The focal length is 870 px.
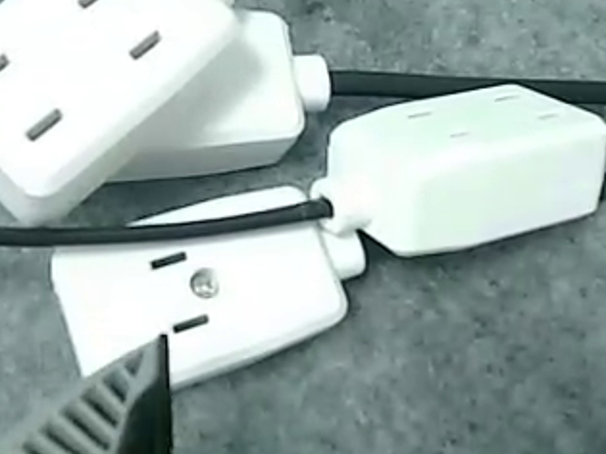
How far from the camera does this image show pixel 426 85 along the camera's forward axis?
16.9 centimetres

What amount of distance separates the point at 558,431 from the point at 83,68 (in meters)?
0.113

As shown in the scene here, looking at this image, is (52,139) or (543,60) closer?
(52,139)

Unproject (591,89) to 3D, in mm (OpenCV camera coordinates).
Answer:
(57, -28, 179)

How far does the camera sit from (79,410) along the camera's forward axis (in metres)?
0.105

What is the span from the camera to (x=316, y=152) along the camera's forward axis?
167 millimetres

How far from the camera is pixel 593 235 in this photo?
17.7cm

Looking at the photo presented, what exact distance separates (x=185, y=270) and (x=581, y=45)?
9.8cm

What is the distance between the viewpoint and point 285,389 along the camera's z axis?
0.160 meters

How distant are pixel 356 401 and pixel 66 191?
0.067 meters

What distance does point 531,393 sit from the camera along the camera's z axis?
0.566ft

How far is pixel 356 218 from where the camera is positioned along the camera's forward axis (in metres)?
0.151

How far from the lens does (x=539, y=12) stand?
0.607 ft

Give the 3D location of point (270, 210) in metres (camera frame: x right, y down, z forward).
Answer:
(-0.006, -0.003, 0.149)

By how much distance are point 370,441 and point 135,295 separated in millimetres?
53

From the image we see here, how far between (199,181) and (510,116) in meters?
0.057

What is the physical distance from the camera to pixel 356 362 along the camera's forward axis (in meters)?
0.163

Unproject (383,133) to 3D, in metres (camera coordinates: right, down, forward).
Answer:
(0.014, -0.016, 0.150)
